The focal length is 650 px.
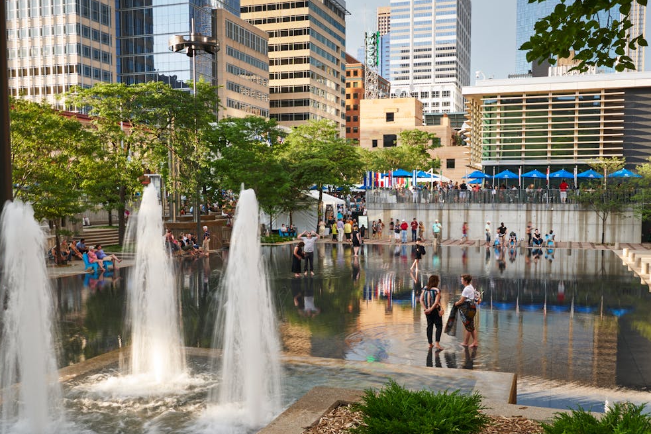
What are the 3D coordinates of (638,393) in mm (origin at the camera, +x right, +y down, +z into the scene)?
(5217, 2932, 10443)

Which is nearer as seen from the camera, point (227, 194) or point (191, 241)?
point (191, 241)

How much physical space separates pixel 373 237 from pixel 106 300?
33.3 m

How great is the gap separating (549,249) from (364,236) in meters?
15.5

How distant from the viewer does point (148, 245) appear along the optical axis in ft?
48.4

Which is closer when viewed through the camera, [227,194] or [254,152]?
[254,152]

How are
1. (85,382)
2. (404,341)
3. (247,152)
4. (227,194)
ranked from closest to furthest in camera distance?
(85,382), (404,341), (247,152), (227,194)

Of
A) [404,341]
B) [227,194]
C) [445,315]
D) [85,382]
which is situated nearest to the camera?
[85,382]

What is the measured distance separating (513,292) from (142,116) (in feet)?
89.4

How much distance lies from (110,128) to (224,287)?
68.2ft

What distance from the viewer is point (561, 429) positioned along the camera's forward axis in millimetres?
5485

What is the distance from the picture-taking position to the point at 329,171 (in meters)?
51.3

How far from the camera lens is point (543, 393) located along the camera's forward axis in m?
10.6

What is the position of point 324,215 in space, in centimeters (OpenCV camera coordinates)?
(-4, -10, 5904)

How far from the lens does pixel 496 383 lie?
9.61m

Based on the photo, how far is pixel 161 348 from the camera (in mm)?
11863

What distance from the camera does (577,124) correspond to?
2867 inches

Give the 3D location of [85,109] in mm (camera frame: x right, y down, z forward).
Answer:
(-25139, -11190, 69175)

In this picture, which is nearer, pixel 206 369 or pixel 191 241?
pixel 206 369

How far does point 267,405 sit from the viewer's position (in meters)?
9.06

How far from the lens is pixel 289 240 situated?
158 ft

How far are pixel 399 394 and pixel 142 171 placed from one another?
3618 centimetres

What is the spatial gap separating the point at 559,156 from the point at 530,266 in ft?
148
